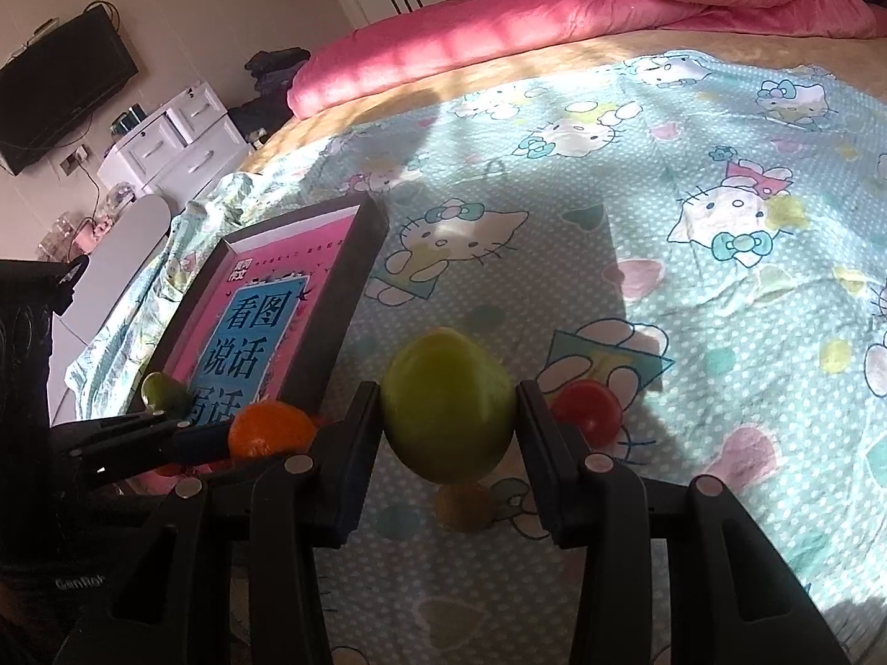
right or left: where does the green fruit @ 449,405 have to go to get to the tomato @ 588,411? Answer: right
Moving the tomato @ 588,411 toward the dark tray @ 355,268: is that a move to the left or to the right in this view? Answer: left
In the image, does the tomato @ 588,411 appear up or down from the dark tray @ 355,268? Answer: down
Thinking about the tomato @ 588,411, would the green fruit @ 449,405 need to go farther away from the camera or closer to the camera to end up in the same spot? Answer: farther
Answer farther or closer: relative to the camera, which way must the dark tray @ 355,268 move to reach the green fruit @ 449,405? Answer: closer
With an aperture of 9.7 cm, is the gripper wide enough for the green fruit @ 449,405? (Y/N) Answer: Y
